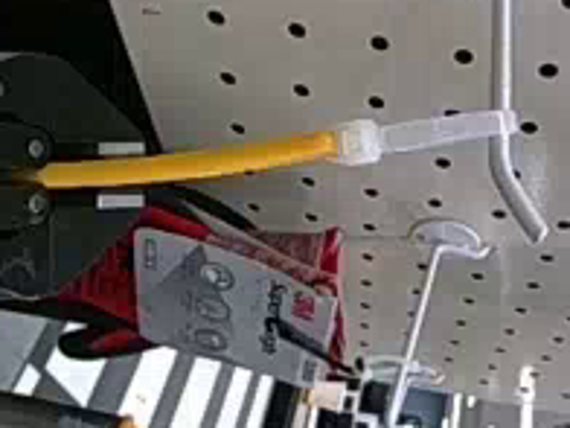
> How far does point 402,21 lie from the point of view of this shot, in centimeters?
It's about 20.0 cm away.
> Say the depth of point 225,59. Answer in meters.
Close to 0.239 m.
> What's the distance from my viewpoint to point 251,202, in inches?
Somewhere near 12.6 in.
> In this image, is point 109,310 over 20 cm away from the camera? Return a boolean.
true
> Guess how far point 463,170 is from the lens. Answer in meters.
Roughly 0.255 m from the viewpoint.
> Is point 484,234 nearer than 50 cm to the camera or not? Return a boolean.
true
